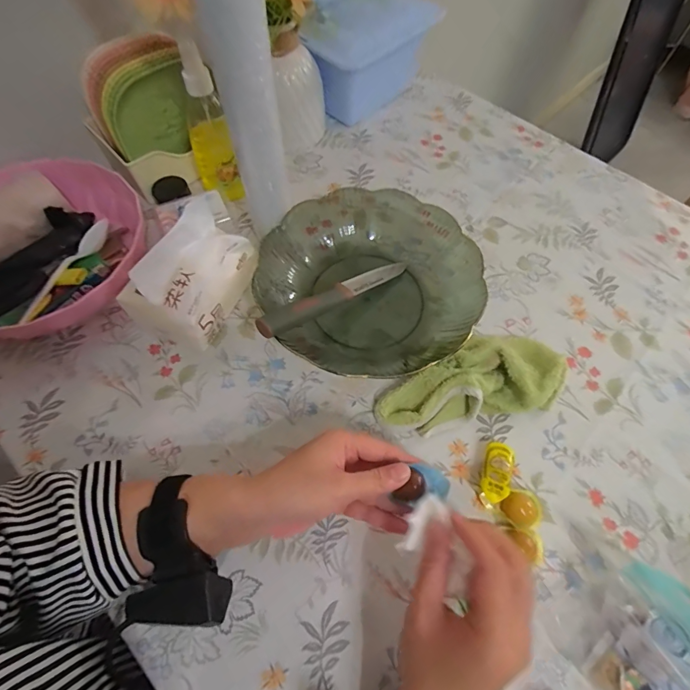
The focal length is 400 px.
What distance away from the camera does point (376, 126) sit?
61.4cm

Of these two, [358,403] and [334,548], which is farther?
[358,403]

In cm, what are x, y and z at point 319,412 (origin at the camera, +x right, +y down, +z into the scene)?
(-2.6, 6.9, 40.5)

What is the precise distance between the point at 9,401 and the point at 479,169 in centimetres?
64.7

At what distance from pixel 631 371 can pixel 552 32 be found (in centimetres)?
161.2

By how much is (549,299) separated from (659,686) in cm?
35.8

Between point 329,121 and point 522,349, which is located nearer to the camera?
point 522,349

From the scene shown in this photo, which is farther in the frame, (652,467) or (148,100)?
(148,100)

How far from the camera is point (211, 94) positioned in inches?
16.49

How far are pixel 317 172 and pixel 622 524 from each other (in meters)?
0.546

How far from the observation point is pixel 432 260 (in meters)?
0.485

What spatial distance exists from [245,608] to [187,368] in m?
0.233

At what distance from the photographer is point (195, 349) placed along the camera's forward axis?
1.426ft

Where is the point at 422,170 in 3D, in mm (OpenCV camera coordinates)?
(113, -253, 574)

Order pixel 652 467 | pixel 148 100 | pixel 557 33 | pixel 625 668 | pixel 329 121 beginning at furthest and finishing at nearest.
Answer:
1. pixel 557 33
2. pixel 329 121
3. pixel 148 100
4. pixel 652 467
5. pixel 625 668

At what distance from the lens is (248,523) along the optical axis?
0.926ft

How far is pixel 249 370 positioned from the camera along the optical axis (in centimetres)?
42.5

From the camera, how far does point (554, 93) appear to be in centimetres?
189.3

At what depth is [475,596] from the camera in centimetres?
24.5

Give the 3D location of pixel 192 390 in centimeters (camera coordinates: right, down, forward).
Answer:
(-15.9, 4.8, 41.4)

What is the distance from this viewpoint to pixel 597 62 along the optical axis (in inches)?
69.95

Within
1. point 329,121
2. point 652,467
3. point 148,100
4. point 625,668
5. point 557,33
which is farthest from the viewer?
point 557,33

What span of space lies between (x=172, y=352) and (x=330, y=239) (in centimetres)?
23.1
